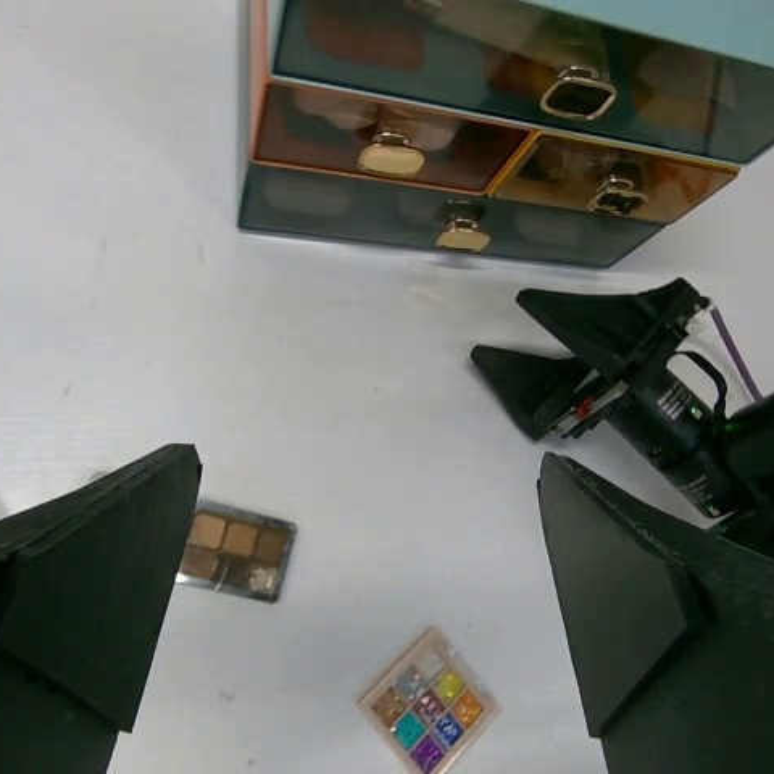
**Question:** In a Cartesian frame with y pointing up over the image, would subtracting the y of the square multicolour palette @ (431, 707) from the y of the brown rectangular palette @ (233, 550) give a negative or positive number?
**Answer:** positive

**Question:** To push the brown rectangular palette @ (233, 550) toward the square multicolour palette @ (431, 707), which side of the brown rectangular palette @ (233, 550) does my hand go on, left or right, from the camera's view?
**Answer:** left

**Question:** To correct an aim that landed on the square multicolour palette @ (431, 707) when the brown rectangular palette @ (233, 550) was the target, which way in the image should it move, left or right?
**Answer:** left

